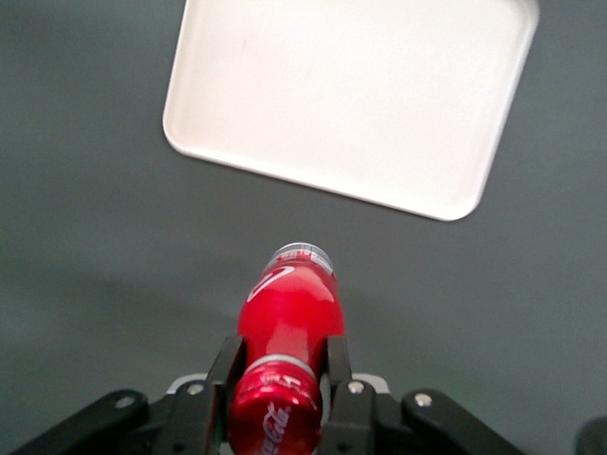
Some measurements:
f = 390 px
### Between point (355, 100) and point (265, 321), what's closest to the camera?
point (265, 321)

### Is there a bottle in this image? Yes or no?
yes

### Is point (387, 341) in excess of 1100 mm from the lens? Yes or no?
no

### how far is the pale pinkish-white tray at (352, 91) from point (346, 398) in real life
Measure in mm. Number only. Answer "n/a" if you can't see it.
403

